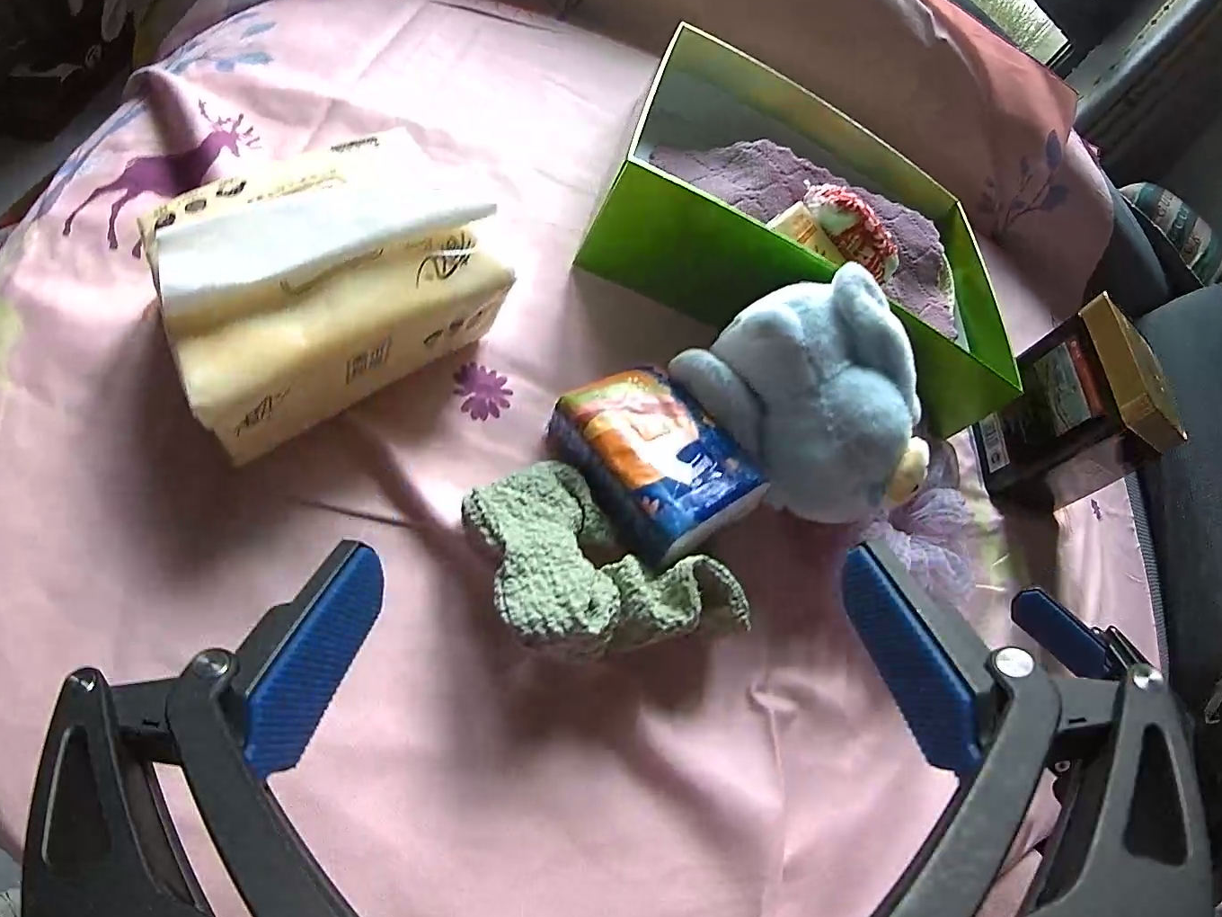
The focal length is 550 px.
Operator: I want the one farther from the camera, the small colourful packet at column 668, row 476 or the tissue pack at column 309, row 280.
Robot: the small colourful packet
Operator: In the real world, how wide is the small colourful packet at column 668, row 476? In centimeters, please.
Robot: 7.2 cm
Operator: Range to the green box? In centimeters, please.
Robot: 24.5 cm
